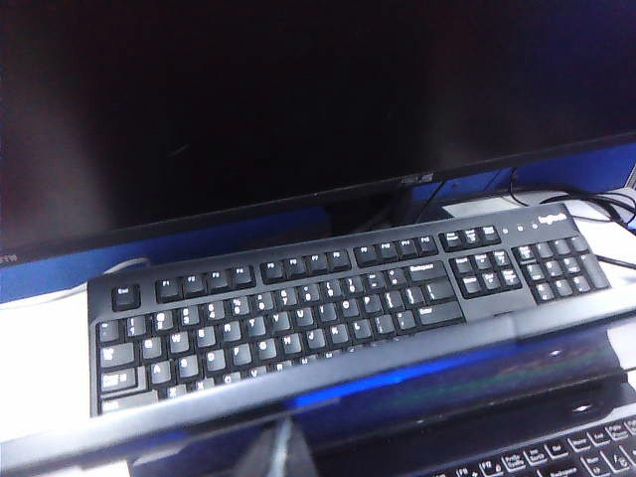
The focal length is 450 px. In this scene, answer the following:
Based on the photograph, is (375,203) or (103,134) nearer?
(103,134)

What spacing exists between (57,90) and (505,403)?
349 mm

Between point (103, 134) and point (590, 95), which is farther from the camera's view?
point (590, 95)

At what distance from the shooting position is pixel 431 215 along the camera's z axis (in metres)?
0.54

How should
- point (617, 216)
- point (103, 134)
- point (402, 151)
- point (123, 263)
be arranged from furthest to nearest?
point (617, 216)
point (123, 263)
point (402, 151)
point (103, 134)

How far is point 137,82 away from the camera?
0.24 meters

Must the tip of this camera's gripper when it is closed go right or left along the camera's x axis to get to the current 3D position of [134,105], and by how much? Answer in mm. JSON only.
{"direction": "left", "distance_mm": 94}

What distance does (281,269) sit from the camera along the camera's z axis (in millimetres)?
381

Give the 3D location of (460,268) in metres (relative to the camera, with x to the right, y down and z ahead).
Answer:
(0.120, 0.026, 0.404)

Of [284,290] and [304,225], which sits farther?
[304,225]

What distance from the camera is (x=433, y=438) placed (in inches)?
12.37

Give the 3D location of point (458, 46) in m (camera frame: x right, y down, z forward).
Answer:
(0.084, -0.123, 0.287)

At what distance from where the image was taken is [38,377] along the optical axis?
360mm

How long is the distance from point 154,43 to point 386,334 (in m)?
0.26

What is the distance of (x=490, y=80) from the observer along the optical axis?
0.31 metres

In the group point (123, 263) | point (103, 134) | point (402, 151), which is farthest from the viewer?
point (123, 263)

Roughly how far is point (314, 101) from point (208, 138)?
0.07 m

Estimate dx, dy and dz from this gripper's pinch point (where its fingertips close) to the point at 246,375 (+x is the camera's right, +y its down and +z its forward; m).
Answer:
(-0.050, 0.063, 0.241)

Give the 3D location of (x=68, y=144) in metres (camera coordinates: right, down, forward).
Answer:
(-0.140, -0.052, 0.247)

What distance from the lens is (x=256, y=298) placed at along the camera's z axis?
366 mm

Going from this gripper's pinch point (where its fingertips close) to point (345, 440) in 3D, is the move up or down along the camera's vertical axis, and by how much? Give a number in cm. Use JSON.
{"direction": "down", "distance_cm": 9.7}

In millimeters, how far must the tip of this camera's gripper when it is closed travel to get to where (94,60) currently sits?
209

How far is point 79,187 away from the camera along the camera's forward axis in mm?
265

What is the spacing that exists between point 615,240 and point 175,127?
0.49 metres

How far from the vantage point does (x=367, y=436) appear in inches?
12.11

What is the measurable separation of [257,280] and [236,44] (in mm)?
193

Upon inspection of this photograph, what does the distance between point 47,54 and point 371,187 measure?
0.21m
